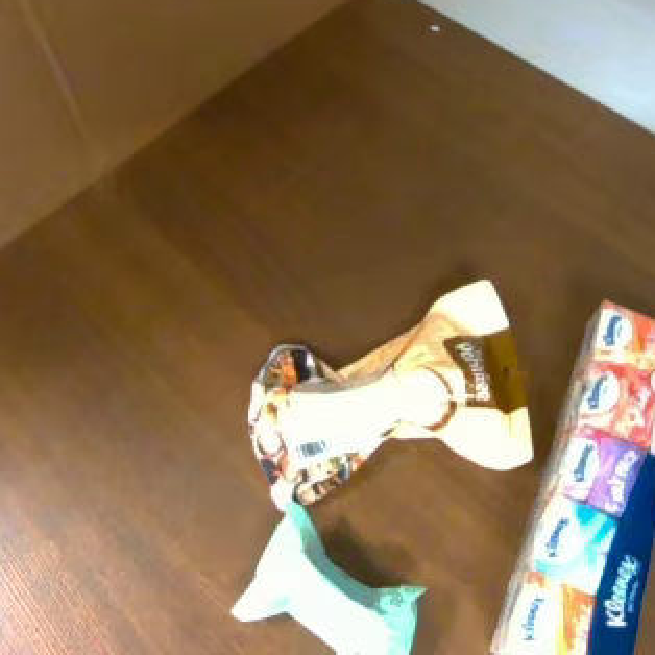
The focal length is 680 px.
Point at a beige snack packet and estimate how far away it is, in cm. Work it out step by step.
Position in the image: (432, 386)
Opposite edges: (250, 421), (519, 370)
Size in the image = √((519 − 250)² + (421 − 370)²) = 274 px
Actual size ≈ 21.5 cm
Distance = focal length × actual size / size in the image = 680 × 21.5 / 274 = 53.4 cm
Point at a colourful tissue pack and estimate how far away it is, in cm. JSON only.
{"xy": [587, 551], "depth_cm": 43.8}
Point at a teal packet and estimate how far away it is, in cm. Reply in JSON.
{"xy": [359, 616], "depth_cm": 43.1}
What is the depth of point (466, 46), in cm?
76.4
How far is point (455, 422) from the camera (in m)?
0.514
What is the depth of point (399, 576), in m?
0.487
